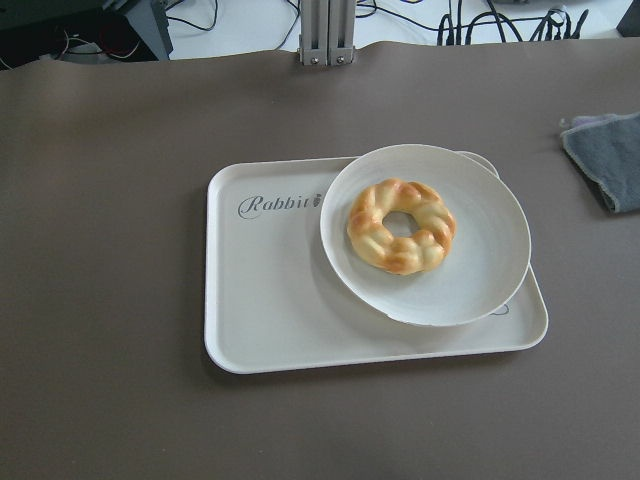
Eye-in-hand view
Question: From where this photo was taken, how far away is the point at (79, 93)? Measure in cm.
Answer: Approx. 55.5 centimeters.

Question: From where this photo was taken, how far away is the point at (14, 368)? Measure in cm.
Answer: Approx. 39.7 centimeters.

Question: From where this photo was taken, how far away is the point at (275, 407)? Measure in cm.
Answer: Approx. 38.6 centimeters.

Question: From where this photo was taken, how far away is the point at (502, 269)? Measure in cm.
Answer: Approx. 44.0 centimeters.

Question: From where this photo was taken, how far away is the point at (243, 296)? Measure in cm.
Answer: Approx. 43.3 centimeters.

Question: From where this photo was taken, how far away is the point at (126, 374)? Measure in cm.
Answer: Approx. 39.7 centimeters.

